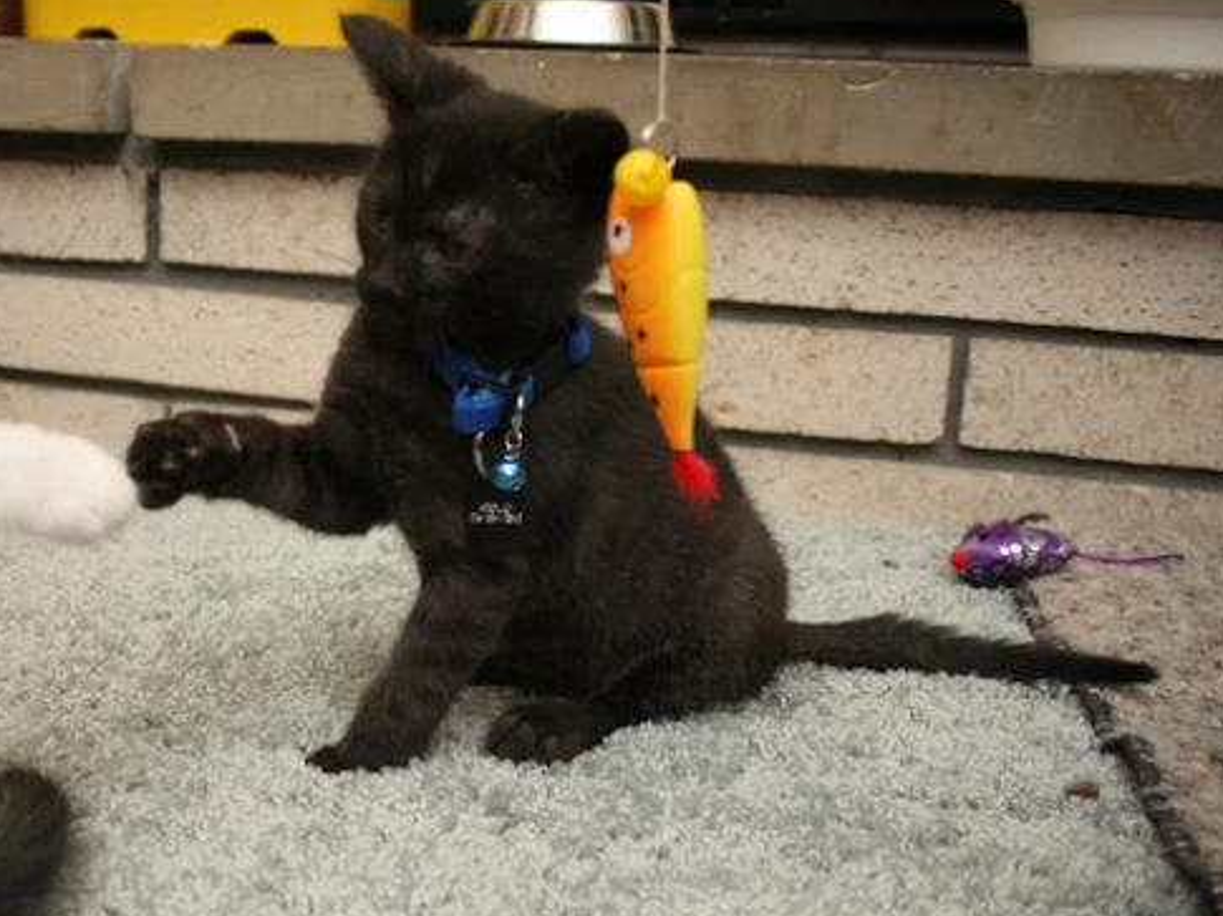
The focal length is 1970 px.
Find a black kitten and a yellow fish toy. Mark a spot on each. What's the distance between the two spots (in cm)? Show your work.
Black kitten: pixel (591, 458), depth ≈ 71.0 cm
Yellow fish toy: pixel (664, 301), depth ≈ 64.2 cm
Offset across the image ≈ 5.1 cm
Depth offset = 71.0 - 64.2 = 6.8 cm
Distance = √(offset across the image² + depth offset²) = √(5.1² + 6.8²) = 8.5 cm
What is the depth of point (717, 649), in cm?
73.9
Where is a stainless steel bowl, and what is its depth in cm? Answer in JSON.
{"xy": [568, 21], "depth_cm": 102.4}
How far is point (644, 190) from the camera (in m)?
0.62
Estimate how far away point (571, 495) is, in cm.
70.1
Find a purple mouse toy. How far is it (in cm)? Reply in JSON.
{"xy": [1025, 553], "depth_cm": 91.3}
